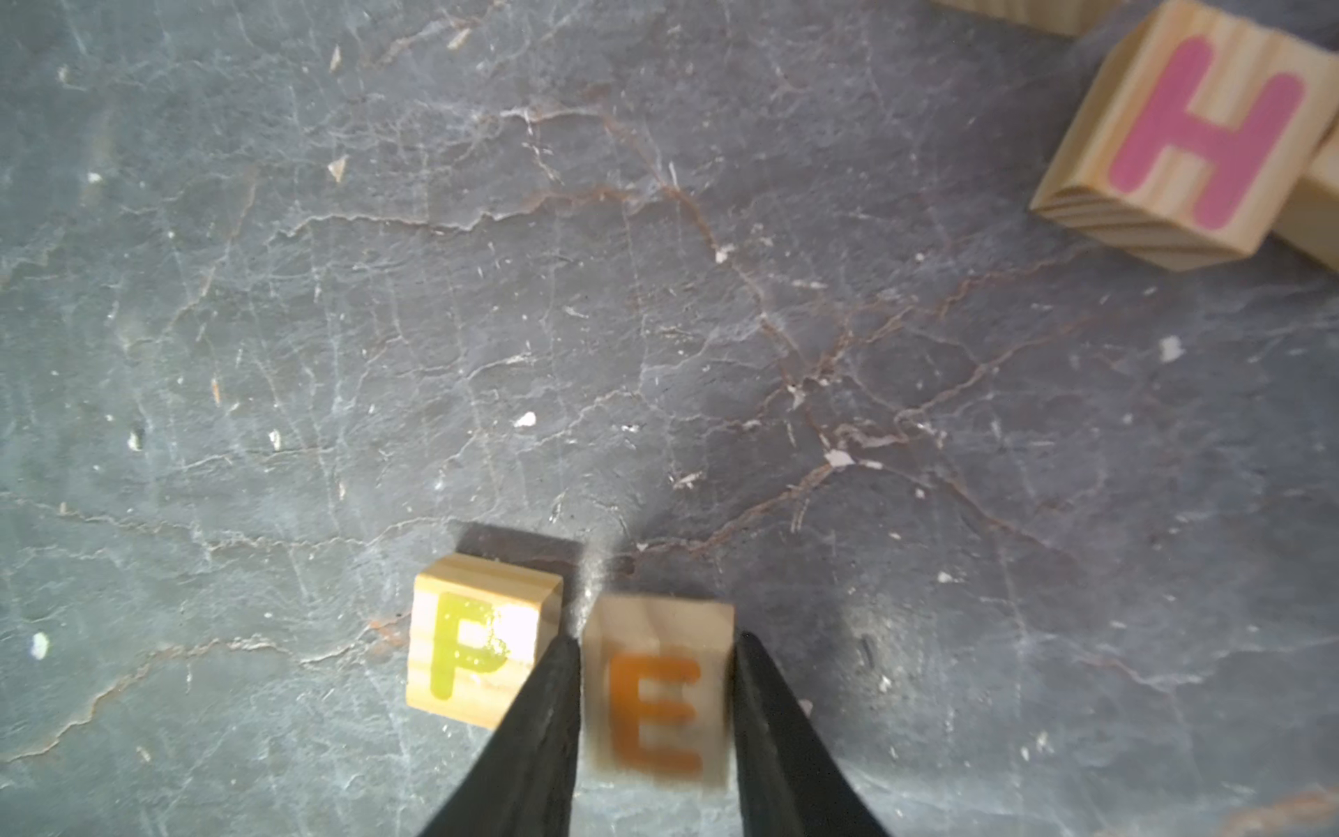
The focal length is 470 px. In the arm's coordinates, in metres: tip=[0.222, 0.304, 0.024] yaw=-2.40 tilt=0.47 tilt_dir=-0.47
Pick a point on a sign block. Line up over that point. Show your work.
Sign block: at (657, 646)
Where the gripper would land: (661, 672)
Error right in the image ≈ -0.001 m
Error up in the image ≈ 0.005 m
Image right, in the arm's axes = (cos(yaw), sin(yaw)) = (cos(-2.40), sin(-2.40)) = (-0.737, -0.675)
Image up, in the arm's axes = (-sin(yaw), cos(yaw)) = (0.675, -0.737)
Move = error right · image right + error up · image up = -0.001 · (-0.737, -0.675) + 0.005 · (0.675, -0.737) = (0.004, -0.003) m
Goal = tip + move = (0.222, 0.304) + (0.004, -0.003) = (0.226, 0.301) m
Length of the move = √(0.004² + (-0.003)²) = 0.005 m
Lined up to begin with (within 0.02 m)? 0.005 < 0.02, so yes
